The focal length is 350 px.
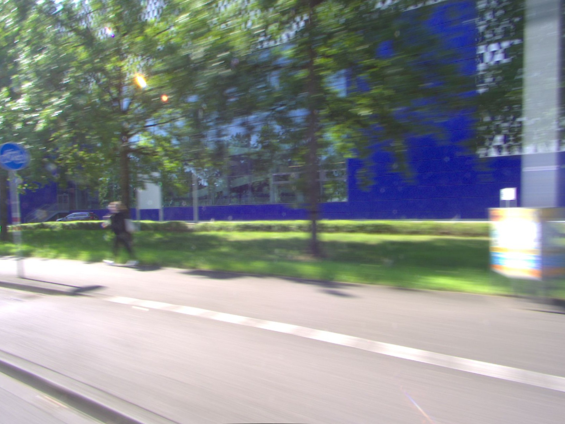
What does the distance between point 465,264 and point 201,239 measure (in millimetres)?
11816

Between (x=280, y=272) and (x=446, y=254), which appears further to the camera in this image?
(x=446, y=254)

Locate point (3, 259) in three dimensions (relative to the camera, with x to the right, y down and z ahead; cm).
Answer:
(-874, 143, 1041)

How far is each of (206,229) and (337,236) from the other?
9.02 meters

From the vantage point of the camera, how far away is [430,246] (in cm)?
1234

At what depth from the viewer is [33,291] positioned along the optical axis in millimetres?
6699

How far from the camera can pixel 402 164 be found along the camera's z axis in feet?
37.1

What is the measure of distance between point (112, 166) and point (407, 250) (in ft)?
50.8

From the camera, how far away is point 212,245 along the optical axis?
48.9 feet

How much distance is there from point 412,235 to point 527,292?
1149 cm

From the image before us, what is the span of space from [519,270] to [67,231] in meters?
26.5

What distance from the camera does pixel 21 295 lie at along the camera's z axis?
21.0ft

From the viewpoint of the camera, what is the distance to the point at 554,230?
4.75 metres

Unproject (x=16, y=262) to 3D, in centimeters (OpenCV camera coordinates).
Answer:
(-787, 143, 984)

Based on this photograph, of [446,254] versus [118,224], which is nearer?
[118,224]

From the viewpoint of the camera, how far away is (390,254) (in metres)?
11.1

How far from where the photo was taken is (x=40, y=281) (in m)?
7.14

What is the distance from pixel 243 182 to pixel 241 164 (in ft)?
9.95

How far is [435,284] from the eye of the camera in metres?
5.69

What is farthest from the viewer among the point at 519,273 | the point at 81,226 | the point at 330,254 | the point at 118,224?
the point at 81,226

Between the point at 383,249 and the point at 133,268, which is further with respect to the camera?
the point at 383,249

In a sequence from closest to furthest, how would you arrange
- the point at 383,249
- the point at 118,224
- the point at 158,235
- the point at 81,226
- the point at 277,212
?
the point at 118,224 → the point at 383,249 → the point at 158,235 → the point at 81,226 → the point at 277,212

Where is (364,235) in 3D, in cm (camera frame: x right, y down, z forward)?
(386, 107, 1655)
